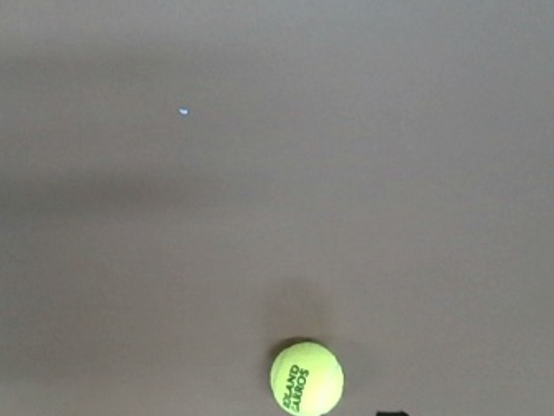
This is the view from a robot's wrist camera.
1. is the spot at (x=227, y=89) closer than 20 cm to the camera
No.
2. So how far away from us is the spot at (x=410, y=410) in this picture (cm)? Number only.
68
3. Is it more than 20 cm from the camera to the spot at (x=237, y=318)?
Yes.
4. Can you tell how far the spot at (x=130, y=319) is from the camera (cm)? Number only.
60
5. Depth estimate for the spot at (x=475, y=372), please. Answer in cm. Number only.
67
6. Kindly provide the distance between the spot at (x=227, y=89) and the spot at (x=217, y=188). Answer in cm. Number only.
9
